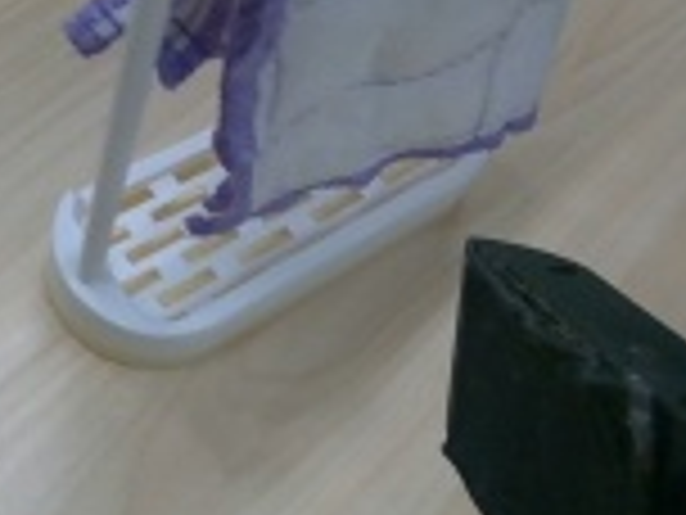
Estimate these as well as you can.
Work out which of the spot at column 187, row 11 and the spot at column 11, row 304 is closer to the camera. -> the spot at column 187, row 11
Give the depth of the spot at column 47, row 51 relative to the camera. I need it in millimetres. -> 353 millimetres
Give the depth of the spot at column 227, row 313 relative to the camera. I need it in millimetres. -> 294 millimetres
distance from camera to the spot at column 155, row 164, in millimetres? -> 327 millimetres
